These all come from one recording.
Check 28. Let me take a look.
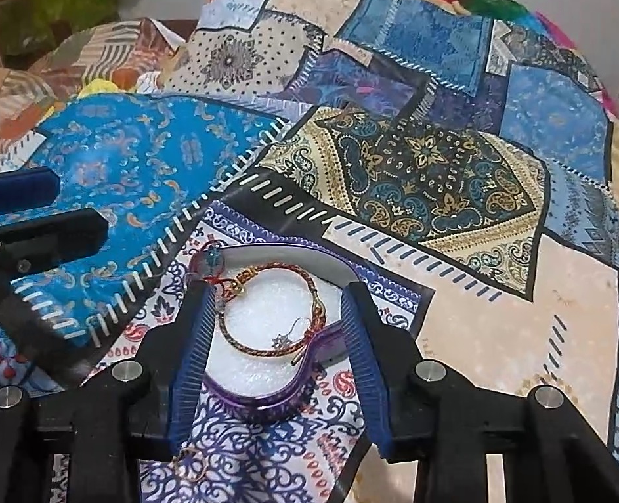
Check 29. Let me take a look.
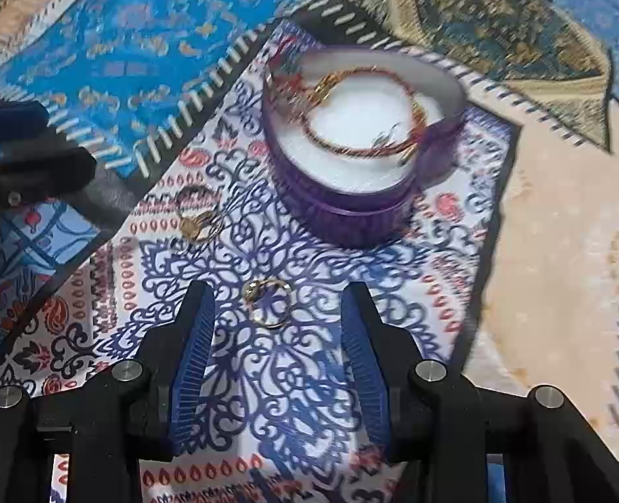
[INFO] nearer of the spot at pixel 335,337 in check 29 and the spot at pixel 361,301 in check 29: The spot at pixel 361,301 in check 29
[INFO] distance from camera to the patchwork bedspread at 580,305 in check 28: 26.3 cm
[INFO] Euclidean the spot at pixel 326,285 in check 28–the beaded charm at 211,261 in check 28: 6.7 cm
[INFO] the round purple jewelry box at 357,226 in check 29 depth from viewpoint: 15.6 cm
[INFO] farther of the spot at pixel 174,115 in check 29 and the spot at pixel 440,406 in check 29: The spot at pixel 174,115 in check 29
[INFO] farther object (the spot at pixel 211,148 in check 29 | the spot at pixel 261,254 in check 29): The spot at pixel 211,148 in check 29
